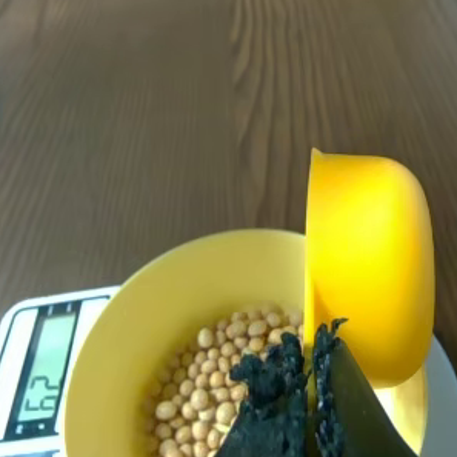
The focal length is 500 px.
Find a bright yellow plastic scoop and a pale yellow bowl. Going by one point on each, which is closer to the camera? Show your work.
Bright yellow plastic scoop: at (368, 223), depth ~ 11.3 cm
Pale yellow bowl: at (234, 270), depth ~ 21.3 cm
Depths: 11.3 < 21.3
Answer: bright yellow plastic scoop
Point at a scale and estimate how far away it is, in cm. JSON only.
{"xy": [10, 454], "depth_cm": 21.3}
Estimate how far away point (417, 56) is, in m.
0.43
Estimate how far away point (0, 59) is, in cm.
45.0
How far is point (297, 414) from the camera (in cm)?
7.1
